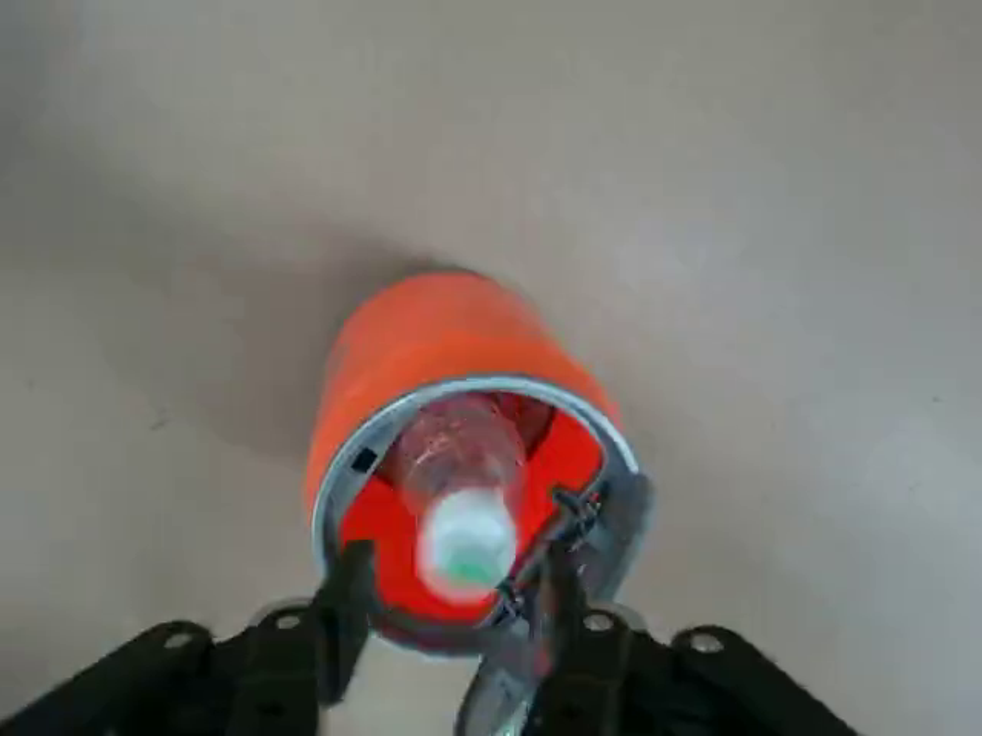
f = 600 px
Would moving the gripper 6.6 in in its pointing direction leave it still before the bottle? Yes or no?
No.
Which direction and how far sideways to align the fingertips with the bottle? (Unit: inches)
0.3 left
